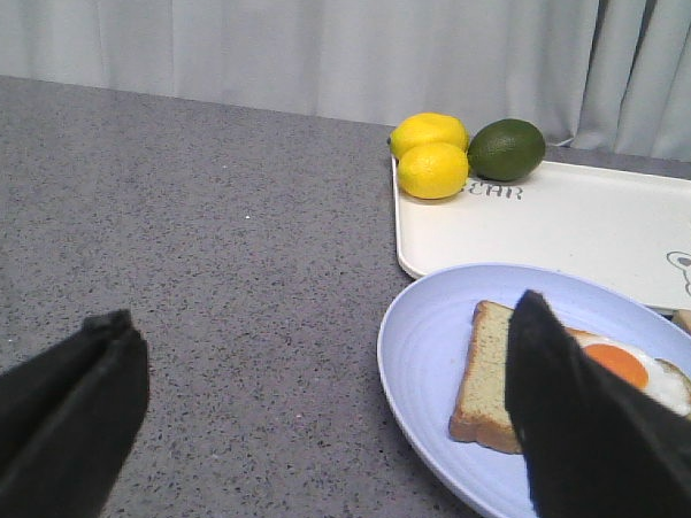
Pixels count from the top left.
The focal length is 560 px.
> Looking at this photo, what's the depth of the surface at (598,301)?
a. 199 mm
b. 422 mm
b. 422 mm
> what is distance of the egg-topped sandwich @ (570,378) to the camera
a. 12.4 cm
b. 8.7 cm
b. 8.7 cm
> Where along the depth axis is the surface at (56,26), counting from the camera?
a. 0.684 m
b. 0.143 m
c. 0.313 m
a. 0.684 m
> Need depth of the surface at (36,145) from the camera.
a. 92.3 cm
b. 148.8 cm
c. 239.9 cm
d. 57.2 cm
d. 57.2 cm
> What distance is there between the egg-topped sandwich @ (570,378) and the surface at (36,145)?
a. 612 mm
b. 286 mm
a. 612 mm
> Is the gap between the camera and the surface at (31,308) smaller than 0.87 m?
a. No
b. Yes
b. Yes
